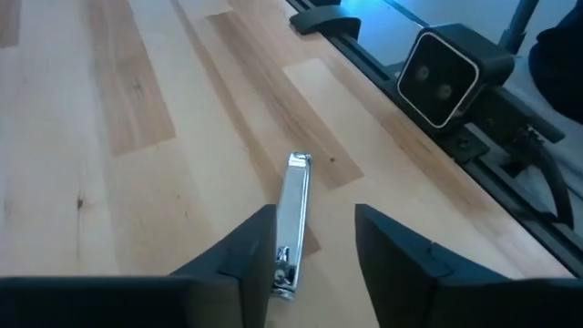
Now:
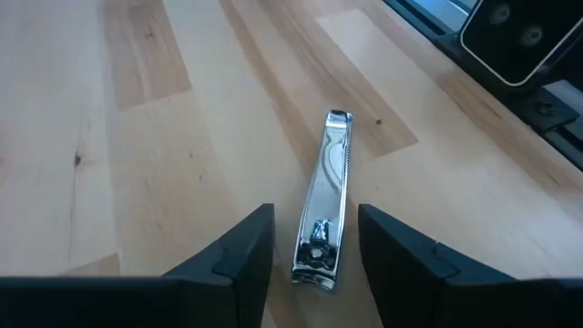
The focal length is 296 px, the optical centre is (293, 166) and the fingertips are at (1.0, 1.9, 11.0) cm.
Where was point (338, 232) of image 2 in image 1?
[296, 255]
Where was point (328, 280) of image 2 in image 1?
[290, 293]
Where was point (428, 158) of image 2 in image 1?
[372, 189]
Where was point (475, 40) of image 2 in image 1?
[408, 91]
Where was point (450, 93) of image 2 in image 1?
[391, 132]
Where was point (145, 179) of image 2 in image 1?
[140, 219]
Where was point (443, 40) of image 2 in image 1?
[386, 86]
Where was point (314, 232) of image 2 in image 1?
[278, 255]
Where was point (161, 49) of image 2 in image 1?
[148, 100]
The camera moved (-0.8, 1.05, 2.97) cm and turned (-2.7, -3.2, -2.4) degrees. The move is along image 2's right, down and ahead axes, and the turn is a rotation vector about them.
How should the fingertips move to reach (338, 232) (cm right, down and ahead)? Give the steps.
Match in image 1: (296, 255)
Lens distortion: small
Corrected for the turn = (296, 255) rotated by (2.7, 3.2, 2.4) degrees = (309, 241)
Parallax in x = 309 - 338 = -29 px
Pixels from centre = 309 - 293 = 16 px
Depth = (focal length * move right - pixels from centre * move ahead) / parallax = (296 * (-0.8) - 16 * 2.97) / (-29) = (-236.8 - 47.52) / (-29) = -284.32 / (-29) = 9.8 cm
Right of the camera = (x - centre x) * depth / focal length = (338 - 293) * 9.8 / 296 = 1.5 cm
Down from the camera = (y - centre y) * depth / focal length = (232 - 166) * 9.8 / 296 = 2.2 cm
From the fingertips = (right, down, depth) - fingertips = (1.5, 2.2, 9.8) - (1.0, 1.9, 11.0) = (0.5, 0.3, -1.2) cm
If I closed now, would that point be between the fingertips? yes
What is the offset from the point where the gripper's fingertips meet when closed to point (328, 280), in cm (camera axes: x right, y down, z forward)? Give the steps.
Match in image 1: (290, 293)
Lens distortion: small
Corrected for the turn = (290, 293) rotated by (2.7, 3.2, 2.4) degrees = (302, 277)
Parallax in x = 302 - 328 = -26 px
Pixels from centre = 302 - 293 = 9 px
Depth = (focal length * move right - pixels from centre * move ahead) / parallax = (296 * (-0.8) - 9 * 2.97) / (-26) = (-236.8 - 26.73) / (-26) = -263.53 / (-26) = 10.1 cm
Right of the camera = (x - centre x) * depth / focal length = (328 - 293) * 10.1 / 296 = 1.2 cm
Down from the camera = (y - centre y) * depth / focal length = (280 - 166) * 10.1 / 296 = 3.9 cm
From the fingertips = (right, down, depth) - fingertips = (1.2, 3.9, 10.1) - (1.0, 1.9, 11.0) = (0.2, 2.0, -0.9) cm
If I closed now, would that point be between the fingertips? maybe
